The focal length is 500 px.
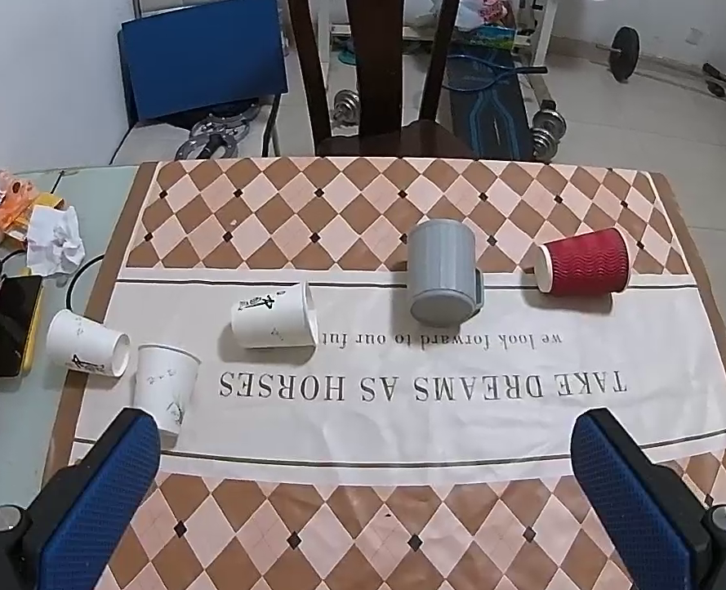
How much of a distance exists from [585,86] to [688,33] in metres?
0.80

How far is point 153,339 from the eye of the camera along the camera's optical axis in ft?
1.82

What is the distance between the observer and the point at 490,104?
1.68 m

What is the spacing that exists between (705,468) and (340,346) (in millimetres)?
458

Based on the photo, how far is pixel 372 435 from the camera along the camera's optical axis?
502mm

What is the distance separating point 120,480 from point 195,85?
1.29 m

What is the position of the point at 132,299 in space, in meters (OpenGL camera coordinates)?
(-0.288, -0.008, -0.584)

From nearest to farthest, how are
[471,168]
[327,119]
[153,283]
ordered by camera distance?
1. [153,283]
2. [471,168]
3. [327,119]

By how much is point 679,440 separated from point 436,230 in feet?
1.26

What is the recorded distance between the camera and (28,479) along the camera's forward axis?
450mm

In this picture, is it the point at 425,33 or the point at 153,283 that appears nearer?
the point at 153,283

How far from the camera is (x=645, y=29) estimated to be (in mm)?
2043

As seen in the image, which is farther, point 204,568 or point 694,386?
point 694,386

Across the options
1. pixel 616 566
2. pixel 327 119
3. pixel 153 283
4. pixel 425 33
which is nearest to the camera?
pixel 616 566

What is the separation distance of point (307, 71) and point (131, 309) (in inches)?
28.55

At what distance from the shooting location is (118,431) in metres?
0.10

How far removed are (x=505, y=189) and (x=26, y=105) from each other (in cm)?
86.1

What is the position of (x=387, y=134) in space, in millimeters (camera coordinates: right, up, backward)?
(62, 404, -1226)

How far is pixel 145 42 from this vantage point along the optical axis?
3.596 feet

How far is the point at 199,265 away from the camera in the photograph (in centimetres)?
61.4

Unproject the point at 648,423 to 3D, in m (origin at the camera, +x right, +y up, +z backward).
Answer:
(0.327, -0.152, -0.499)

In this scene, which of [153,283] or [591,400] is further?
[153,283]

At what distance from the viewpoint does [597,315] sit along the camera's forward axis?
0.58 metres
